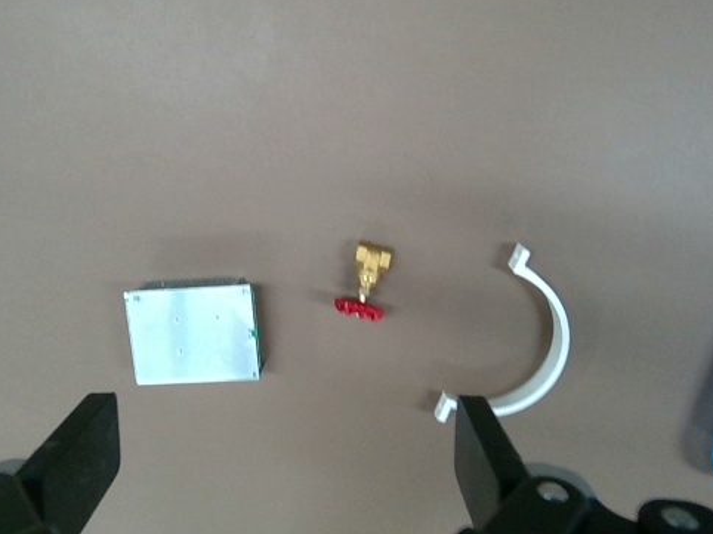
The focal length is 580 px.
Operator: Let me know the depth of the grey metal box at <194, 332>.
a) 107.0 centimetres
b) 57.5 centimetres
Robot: b) 57.5 centimetres
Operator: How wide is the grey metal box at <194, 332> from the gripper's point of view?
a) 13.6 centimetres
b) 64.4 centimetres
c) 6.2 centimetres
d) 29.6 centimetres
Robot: a) 13.6 centimetres
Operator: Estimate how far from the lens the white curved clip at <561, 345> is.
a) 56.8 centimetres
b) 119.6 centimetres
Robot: a) 56.8 centimetres
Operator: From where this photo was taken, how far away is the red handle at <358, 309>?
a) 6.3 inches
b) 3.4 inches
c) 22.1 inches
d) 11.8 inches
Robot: c) 22.1 inches
